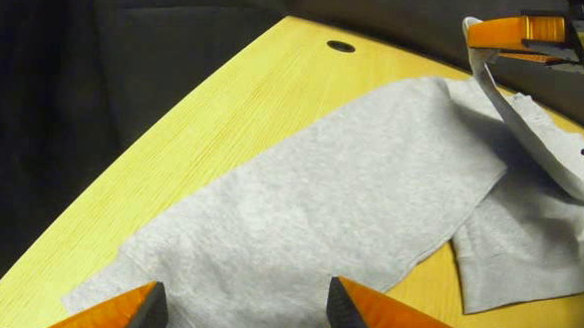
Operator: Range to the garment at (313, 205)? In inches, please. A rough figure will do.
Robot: Maybe 9 in.
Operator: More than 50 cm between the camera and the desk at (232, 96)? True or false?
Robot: false
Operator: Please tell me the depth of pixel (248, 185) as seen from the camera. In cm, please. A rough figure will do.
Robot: 23 cm or so.
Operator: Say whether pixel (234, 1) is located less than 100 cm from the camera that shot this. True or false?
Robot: true
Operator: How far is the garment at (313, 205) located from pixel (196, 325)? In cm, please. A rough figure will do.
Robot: Approximately 13 cm.
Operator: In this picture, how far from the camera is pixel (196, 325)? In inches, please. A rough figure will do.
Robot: Roughly 6 in.
